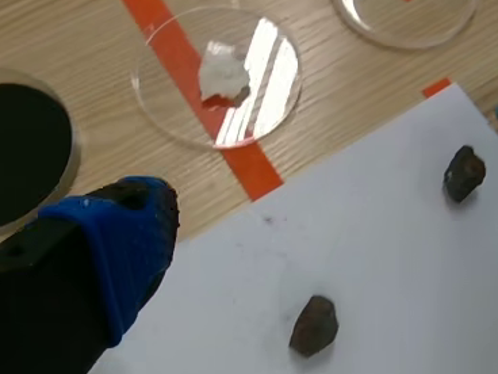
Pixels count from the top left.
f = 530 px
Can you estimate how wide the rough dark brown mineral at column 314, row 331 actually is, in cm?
approximately 1.9 cm

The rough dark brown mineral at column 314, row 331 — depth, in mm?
approximately 236 mm

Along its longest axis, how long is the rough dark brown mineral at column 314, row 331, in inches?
approximately 1.1 in

